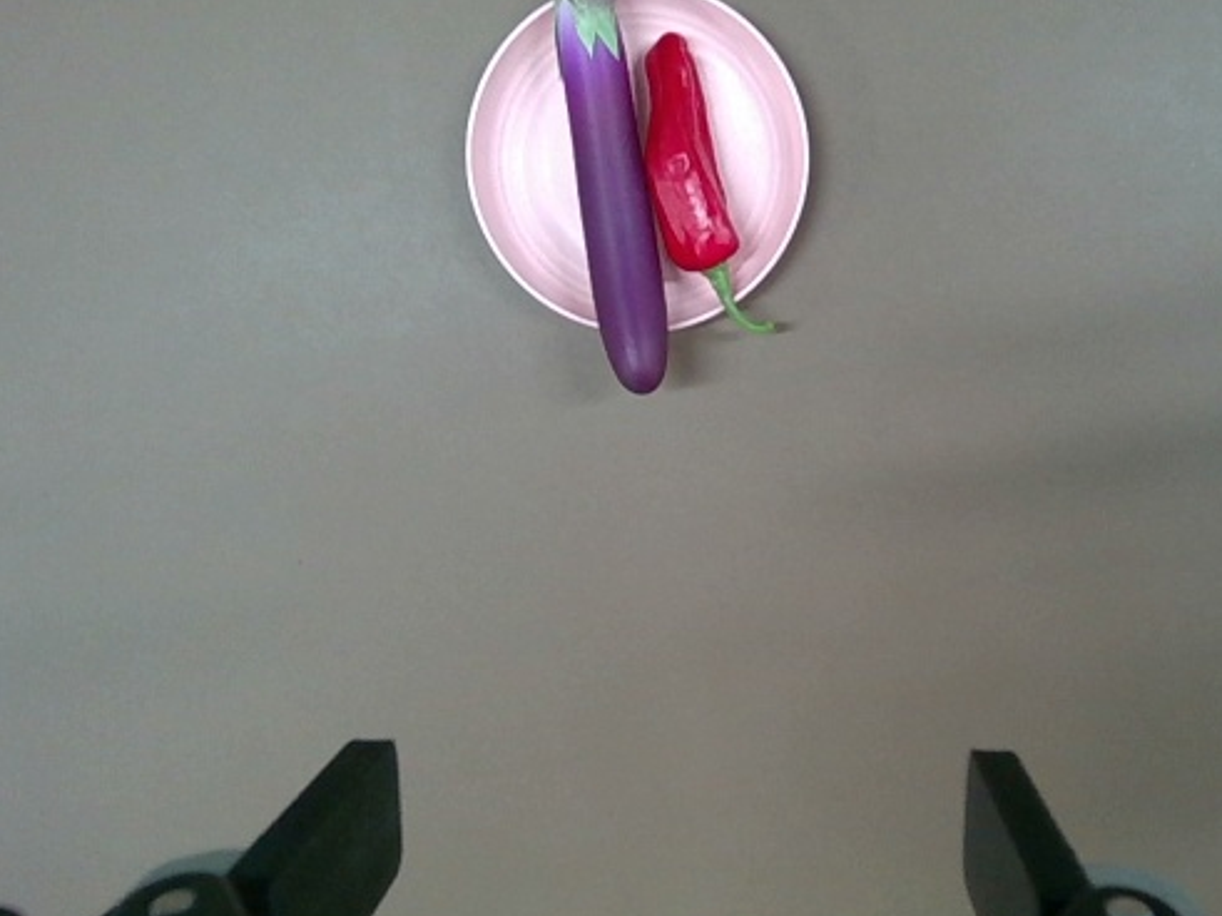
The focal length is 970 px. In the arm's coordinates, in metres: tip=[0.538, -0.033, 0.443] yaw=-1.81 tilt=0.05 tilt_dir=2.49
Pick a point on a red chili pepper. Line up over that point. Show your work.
Red chili pepper: pixel (683, 170)
Where the gripper would land: (744, 442)
Error right in the picture ≈ -0.029 m
Error up in the picture ≈ 0.160 m
Picture right, in the arm's axes = (cos(yaw), sin(yaw)) = (cos(-1.81), sin(-1.81)) = (-0.237, -0.972)
Picture up, in the arm's axes = (-sin(yaw), cos(yaw)) = (0.972, -0.237)
Move = error right * picture right + error up * picture up = -0.029 * (-0.237, -0.972) + 0.160 * (0.972, -0.237) = (0.162, -0.010) m
New position = tip + move = (0.538, -0.033) + (0.162, -0.010) = (0.700, -0.043) m
Distance to move = sqrt(0.162^2 + (-0.010)^2) = 0.162 m
Already lined up (within 0.02 m)? 0.162 >= 0.02, so no
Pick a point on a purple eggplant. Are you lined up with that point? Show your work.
Purple eggplant: pixel (613, 180)
Where the gripper would land: (744, 442)
Error right in the picture ≈ -0.065 m
Error up in the picture ≈ 0.154 m
Picture right, in the arm's axes = (cos(yaw), sin(yaw)) = (cos(-1.81), sin(-1.81)) = (-0.237, -0.972)
Picture up, in the arm's axes = (-sin(yaw), cos(yaw)) = (0.972, -0.237)
Move = error right * picture right + error up * picture up = -0.065 * (-0.237, -0.972) + 0.154 * (0.972, -0.237) = (0.165, 0.027) m
New position = tip + move = (0.538, -0.033) + (0.165, 0.027) = (0.703, -0.006) m
Distance to move = sqrt(0.165^2 + 0.027^2) = 0.167 m
Lined up (within 0.02 m)? 0.167 >= 0.02, so no
